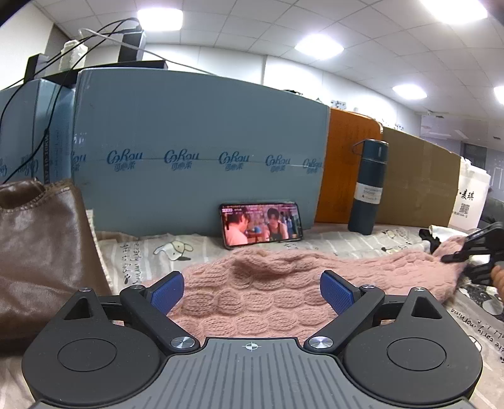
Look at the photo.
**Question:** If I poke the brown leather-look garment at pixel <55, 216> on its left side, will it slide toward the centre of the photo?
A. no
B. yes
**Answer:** B. yes

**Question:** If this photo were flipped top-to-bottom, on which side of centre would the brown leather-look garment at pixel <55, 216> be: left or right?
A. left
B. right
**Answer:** A. left

